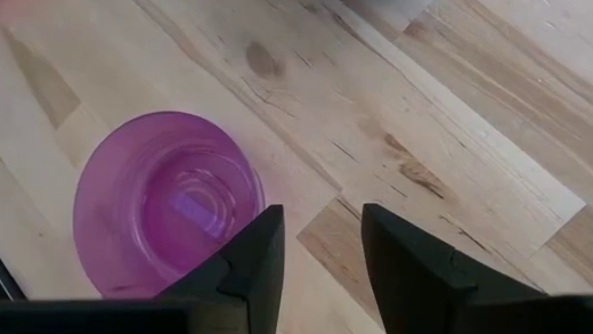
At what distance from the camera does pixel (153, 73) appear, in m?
0.273 metres or so.
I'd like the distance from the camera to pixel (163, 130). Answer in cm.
23.6 centimetres, roughly.
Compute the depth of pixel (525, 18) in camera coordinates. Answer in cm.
22.1 centimetres.
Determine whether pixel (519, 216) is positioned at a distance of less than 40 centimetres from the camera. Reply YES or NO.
YES
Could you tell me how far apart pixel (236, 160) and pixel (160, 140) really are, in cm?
Just about 5.2 centimetres.
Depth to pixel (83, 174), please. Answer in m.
Estimated at 0.224 metres.
